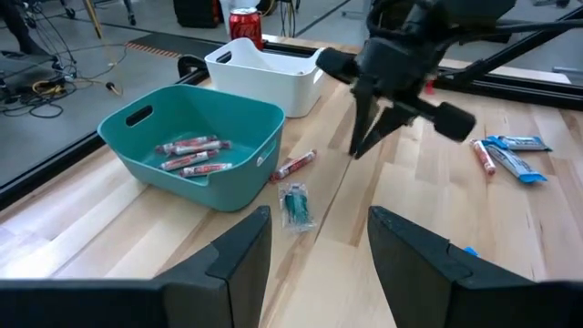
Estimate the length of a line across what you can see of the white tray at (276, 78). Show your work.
Physical span ≈ 19.4 cm
Edges: (208, 69), (320, 85)
Apparent span = √((320 - 208)² + (85 - 69)²) = 113 px
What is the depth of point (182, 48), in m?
3.165
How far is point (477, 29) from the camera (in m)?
0.271
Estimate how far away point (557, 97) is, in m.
0.529
